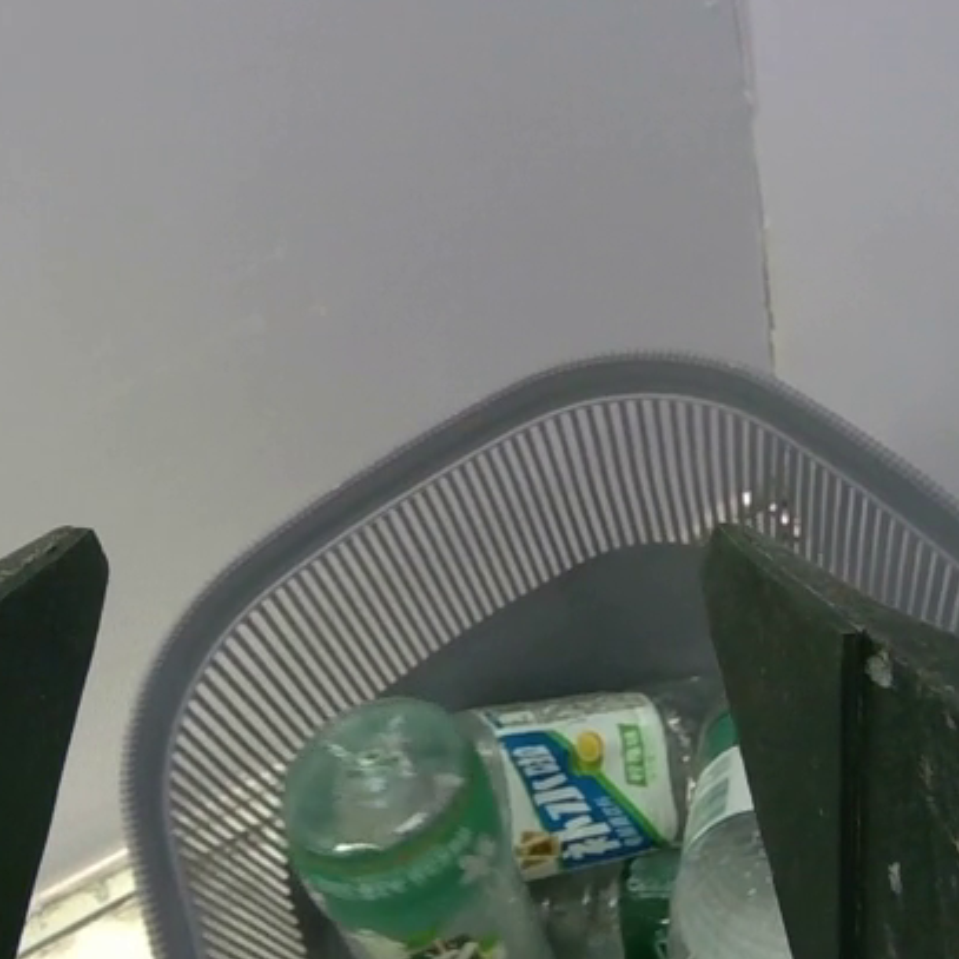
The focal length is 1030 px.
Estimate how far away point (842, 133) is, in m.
0.417
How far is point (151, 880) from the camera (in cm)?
28.0
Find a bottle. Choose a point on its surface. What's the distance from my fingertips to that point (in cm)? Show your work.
Where the fingertips would meet: at (396, 545), depth ≈ 14.9 cm
Bottle: at (404, 865), depth ≈ 28.6 cm
Forward = object depth - fingertip depth = 28.6 - 14.9 = 13.7 cm
Right of the fingertips ≈ -0.4 cm
Down from the fingertips ≈ 10.7 cm
Straight-line distance = √(forward² + right² + down²) = √(13.7² + (-0.4)² + 10.7²) = 17.4 cm
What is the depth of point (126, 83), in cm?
37.0
